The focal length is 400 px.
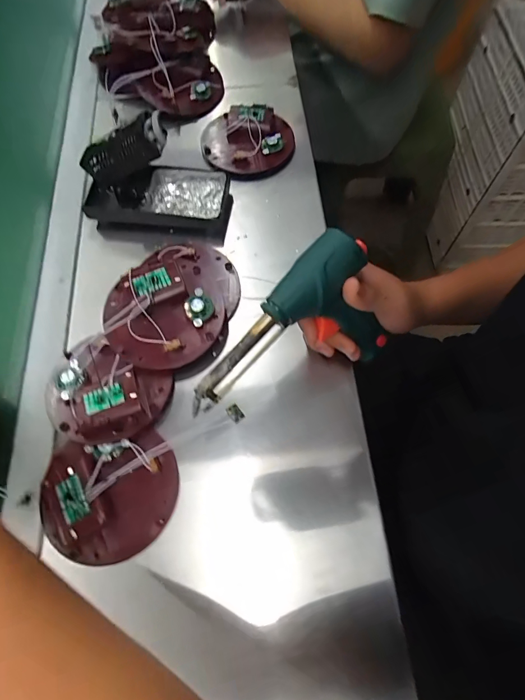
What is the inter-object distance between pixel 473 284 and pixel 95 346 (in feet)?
1.264

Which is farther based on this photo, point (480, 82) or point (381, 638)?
point (480, 82)

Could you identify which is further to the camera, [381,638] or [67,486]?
[381,638]

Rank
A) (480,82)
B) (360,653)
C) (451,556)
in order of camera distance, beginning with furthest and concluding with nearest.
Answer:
(480,82), (360,653), (451,556)

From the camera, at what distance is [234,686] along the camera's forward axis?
0.363m

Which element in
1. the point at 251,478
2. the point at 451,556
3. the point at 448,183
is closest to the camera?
the point at 451,556

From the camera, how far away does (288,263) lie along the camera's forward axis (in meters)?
0.461

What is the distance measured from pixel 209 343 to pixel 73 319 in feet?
0.525

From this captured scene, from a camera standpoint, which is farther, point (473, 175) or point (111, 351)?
point (473, 175)

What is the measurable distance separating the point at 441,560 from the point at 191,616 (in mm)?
268

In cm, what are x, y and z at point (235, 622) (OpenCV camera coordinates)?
(-2.9, 29.3, 42.4)

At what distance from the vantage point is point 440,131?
3.815 ft

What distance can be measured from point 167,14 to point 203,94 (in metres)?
0.121

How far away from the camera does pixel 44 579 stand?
23.3 cm

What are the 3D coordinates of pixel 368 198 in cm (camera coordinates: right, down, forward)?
(36.2, -51.5, 134.5)

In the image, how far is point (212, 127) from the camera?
0.549 meters

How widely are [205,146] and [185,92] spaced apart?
97mm

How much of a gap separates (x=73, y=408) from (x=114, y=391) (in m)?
0.040

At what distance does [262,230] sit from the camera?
1.563ft

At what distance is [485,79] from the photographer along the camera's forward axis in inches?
39.79

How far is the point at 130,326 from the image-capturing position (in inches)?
14.66

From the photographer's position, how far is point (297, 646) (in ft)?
1.293

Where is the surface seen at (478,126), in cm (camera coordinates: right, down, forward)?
(56.3, -58.3, 103.1)
